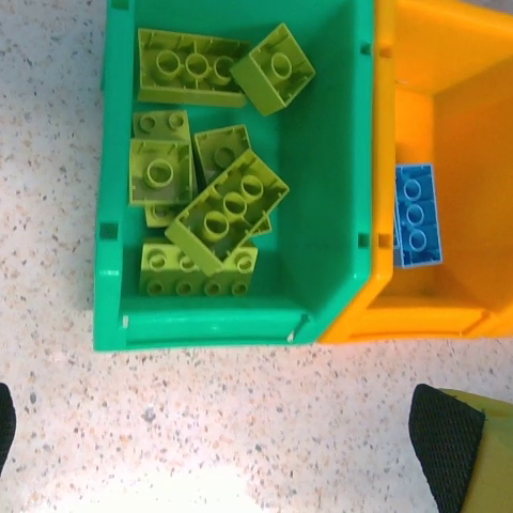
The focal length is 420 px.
Question: Measured from the gripper's fingertips, which is farther: the green bin located at (217, 326) or the blue lego located at (417, 214)?
(A) the blue lego
(B) the green bin
Answer: A

Question: Along the gripper's pointing axis, does a displacement of 30 cm leave the fingertips short of the plane level with the orange bin located at (463, 310)?
(A) No
(B) Yes
Answer: A

Question: From the viewpoint of the camera, is the green bin located at (217, 326) to the right or left of the orange bin located at (463, 310)?
(A) left
(B) right
Answer: A

